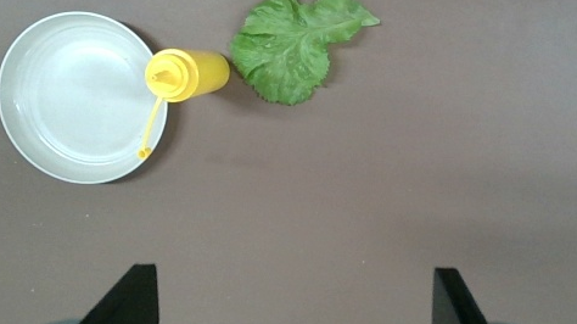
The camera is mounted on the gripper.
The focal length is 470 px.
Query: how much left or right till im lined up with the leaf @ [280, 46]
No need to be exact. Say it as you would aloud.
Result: four centimetres left
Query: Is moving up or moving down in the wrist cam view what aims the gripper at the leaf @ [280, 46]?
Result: up
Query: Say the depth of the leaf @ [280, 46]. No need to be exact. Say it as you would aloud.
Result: fifty-four centimetres
